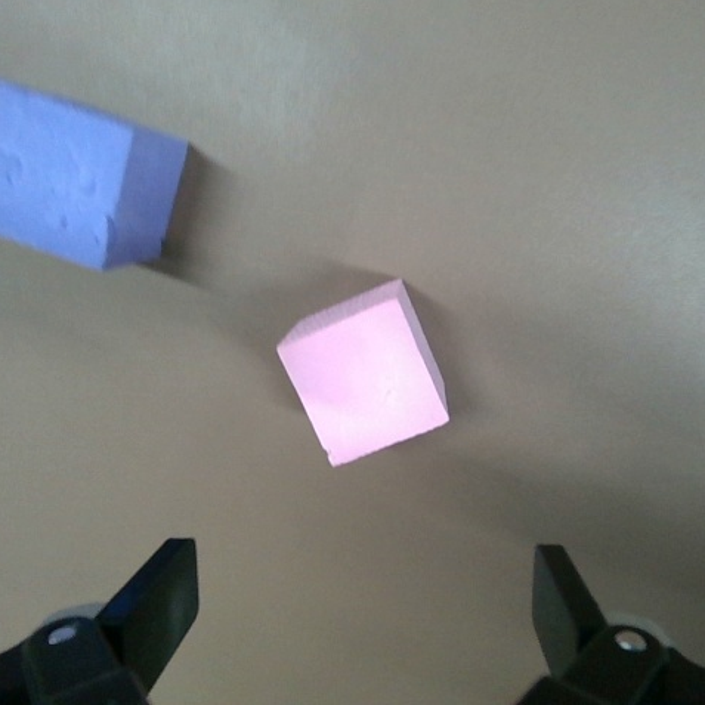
Question for the scene: gripper goes 20 cm ahead in its facing direction — is the pink block @ (359, 364) still beyond it? Yes or no?
no
What's the forward offset of the purple-blue block @ (77, 181) from the fingertips along the tool axis? No need to be exact.
8 cm
The purple-blue block @ (77, 181), relative to the gripper: left side or right side?
left
